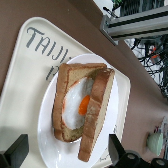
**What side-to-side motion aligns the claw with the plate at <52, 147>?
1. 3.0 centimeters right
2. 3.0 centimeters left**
2. 3.0 centimeters left

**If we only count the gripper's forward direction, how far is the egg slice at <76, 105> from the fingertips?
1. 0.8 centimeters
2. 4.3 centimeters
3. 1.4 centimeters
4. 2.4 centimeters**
2. 4.3 centimeters

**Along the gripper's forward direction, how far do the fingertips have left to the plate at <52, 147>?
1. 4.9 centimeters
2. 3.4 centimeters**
1. 4.9 centimeters

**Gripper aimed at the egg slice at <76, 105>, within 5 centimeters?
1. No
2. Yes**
2. Yes

